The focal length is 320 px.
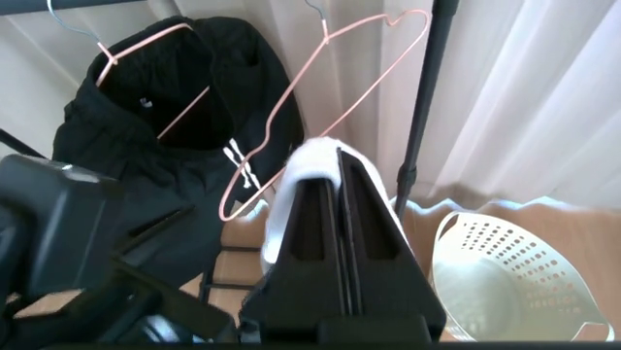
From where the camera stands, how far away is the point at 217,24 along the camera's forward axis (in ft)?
1.892

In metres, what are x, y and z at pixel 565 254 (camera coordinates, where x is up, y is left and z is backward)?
(-0.311, -0.997, -1.213)

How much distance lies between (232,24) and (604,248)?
154.9 cm

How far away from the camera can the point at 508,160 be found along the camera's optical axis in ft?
3.360

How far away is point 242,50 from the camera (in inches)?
24.07

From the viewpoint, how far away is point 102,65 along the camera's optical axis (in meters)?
0.470

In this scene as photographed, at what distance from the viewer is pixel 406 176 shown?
0.547 metres

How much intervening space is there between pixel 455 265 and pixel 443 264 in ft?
0.179

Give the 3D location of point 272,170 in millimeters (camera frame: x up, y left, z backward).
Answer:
(9, 84, -714)

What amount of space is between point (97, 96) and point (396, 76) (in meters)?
0.597

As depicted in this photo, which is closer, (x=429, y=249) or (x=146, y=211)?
(x=146, y=211)

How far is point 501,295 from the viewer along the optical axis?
114.9 centimetres

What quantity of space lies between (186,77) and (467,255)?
1163 mm

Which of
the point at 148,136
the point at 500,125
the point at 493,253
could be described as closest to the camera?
the point at 148,136

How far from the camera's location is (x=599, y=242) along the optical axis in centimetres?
122.9

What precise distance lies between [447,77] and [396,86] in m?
0.118

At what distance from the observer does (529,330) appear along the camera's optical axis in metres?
1.031

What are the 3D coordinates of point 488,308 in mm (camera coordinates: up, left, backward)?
(-487, -651, -1133)

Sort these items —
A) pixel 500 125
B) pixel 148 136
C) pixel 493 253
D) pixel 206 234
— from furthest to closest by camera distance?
pixel 493 253, pixel 500 125, pixel 206 234, pixel 148 136

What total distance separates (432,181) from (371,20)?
2.390 feet

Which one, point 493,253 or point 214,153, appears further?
point 493,253

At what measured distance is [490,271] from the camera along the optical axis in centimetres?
118.8

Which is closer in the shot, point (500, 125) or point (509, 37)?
point (509, 37)
